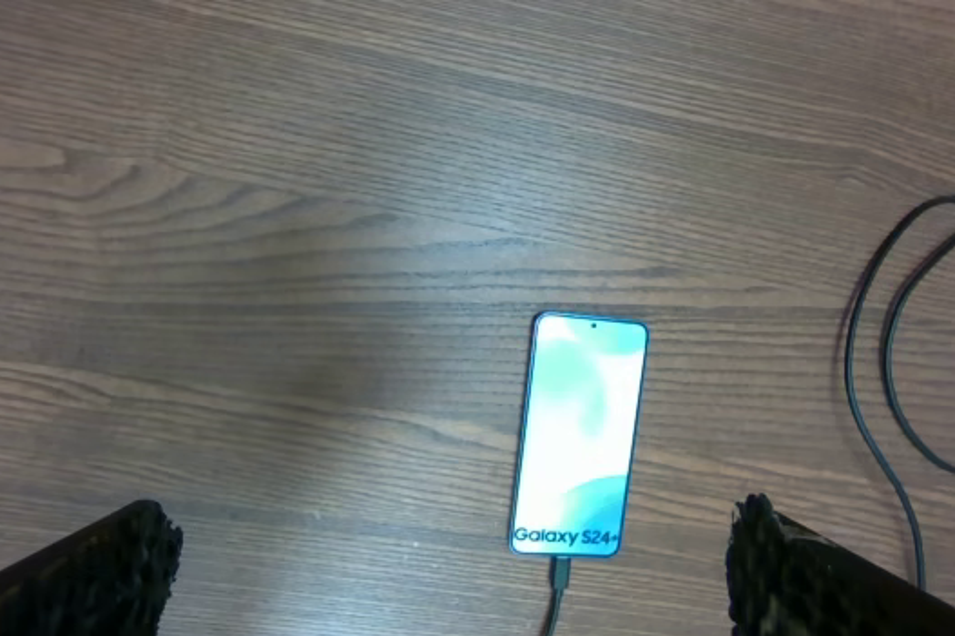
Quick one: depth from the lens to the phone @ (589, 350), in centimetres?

roughly 37.3 cm

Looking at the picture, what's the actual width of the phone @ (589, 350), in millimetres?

roughly 73 mm

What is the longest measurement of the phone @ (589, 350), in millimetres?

roughly 158 mm

